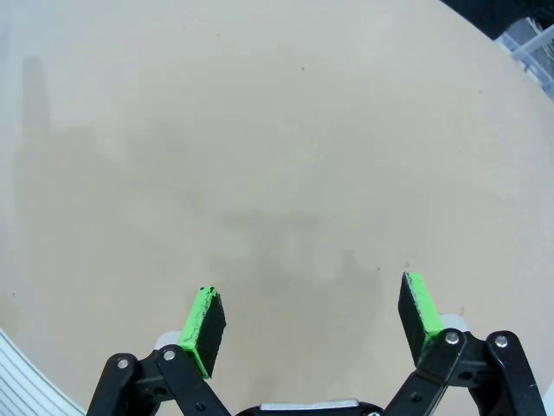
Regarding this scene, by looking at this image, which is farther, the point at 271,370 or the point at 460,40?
the point at 460,40

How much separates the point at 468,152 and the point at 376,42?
0.14 m

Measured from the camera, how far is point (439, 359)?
0.244ft

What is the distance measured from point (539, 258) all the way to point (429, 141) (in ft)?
0.64

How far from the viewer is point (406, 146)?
26.2 centimetres

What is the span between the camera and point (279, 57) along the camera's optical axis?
0.26 metres

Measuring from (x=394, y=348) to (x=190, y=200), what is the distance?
8.48 inches

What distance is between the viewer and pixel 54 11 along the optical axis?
255mm

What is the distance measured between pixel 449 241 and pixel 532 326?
0.553 ft

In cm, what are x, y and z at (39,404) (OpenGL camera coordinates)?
(-25.4, -20.0, -21.6)

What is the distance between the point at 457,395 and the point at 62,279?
39.7 cm

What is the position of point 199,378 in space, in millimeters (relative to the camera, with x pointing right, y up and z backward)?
(-22, -46, -78)

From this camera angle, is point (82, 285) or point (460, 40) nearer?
point (82, 285)

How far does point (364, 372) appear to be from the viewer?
0.24m

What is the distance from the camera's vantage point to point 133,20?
0.847ft

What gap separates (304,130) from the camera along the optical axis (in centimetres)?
25.7

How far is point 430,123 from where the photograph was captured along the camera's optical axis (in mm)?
266

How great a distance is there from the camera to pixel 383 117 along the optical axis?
10.36 inches

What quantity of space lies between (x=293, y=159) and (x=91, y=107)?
19.8 cm

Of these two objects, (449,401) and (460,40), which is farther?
(460,40)

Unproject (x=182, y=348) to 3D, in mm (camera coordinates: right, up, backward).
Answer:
(-31, -42, -91)
